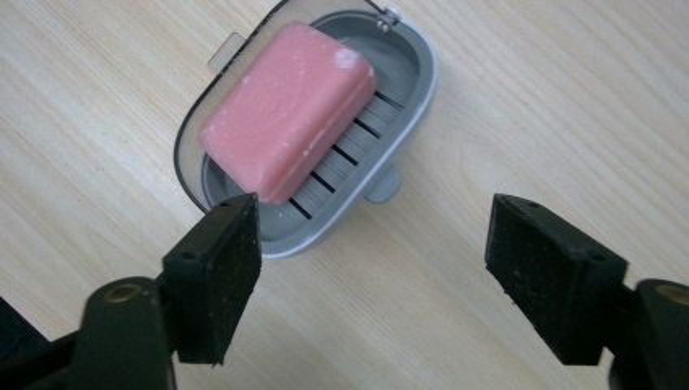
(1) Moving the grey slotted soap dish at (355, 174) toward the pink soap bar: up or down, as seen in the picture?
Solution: up
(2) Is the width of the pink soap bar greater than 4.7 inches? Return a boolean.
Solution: False
